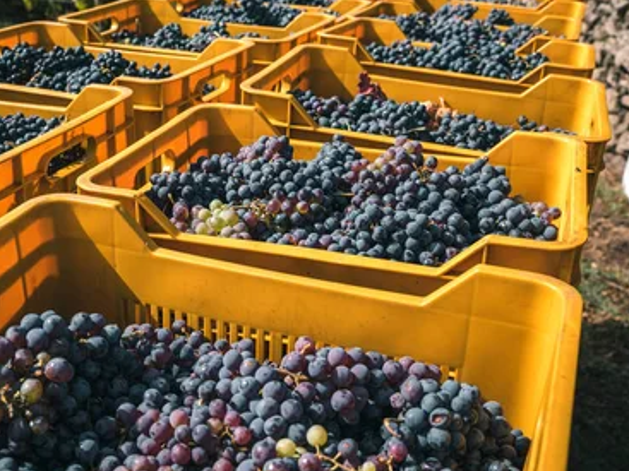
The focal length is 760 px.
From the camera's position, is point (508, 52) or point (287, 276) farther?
point (508, 52)

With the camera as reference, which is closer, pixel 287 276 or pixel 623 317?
pixel 287 276

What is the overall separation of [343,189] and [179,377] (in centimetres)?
83

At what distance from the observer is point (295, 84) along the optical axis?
3049mm

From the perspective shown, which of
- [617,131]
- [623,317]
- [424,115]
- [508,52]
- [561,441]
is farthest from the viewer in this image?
[617,131]

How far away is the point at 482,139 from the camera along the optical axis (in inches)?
103

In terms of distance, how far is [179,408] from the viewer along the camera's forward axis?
1344 mm

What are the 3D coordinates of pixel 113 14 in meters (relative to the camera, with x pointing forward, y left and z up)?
(3.72, 1.00, 1.11)

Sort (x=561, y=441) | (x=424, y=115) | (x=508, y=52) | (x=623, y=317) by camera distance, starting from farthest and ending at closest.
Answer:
(x=623, y=317), (x=508, y=52), (x=424, y=115), (x=561, y=441)

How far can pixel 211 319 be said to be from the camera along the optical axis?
1606mm

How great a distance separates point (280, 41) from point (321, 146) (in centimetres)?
104

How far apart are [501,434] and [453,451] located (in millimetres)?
123

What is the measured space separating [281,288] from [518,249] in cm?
52

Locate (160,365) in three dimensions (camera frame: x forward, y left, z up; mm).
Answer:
(1490, 305, -257)

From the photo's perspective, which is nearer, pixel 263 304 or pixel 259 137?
pixel 263 304

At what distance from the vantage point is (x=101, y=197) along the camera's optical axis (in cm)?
172

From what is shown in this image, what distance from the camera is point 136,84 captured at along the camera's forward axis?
8.26ft

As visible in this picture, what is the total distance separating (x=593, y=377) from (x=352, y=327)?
257 cm

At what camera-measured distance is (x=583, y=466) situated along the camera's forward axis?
3.16m

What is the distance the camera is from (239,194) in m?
2.01

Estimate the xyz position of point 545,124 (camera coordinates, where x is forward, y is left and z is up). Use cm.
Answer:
(291, -86, 42)

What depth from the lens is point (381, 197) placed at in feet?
6.56

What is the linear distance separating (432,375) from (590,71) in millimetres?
2055
